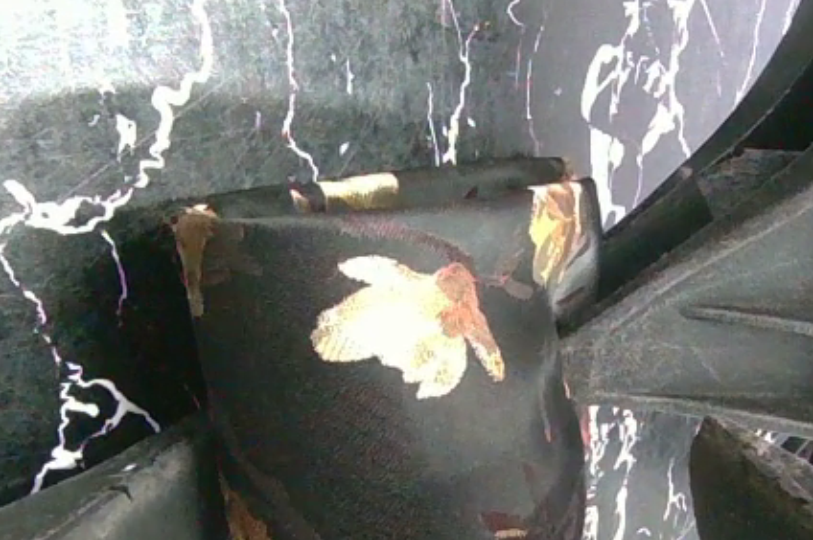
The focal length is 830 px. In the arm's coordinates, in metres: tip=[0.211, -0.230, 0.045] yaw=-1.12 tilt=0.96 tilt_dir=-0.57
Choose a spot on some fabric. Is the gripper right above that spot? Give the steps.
Fabric: at (382, 297)
Spot straight below the gripper: (458, 427)
Offset right in the image ≈ -0.028 m
Offset up in the image ≈ 0.037 m
Image right, in the arm's axes = (cos(yaw), sin(yaw)) = (cos(-1.12), sin(-1.12)) = (0.436, -0.900)
Image up, in the arm's axes = (-sin(yaw), cos(yaw)) = (0.900, 0.436)
Move = offset right × image right + offset up × image up = -0.028 × (0.436, -0.900) + 0.037 × (0.900, 0.436) = (0.021, 0.041) m
New position = tip + move = (0.211, -0.230) + (0.021, 0.041) = (0.232, -0.189) m
Distance to move = √(0.021² + 0.041²) = 0.046 m
Lined up (within 0.02 m)? 0.046 ≥ 0.02, so no
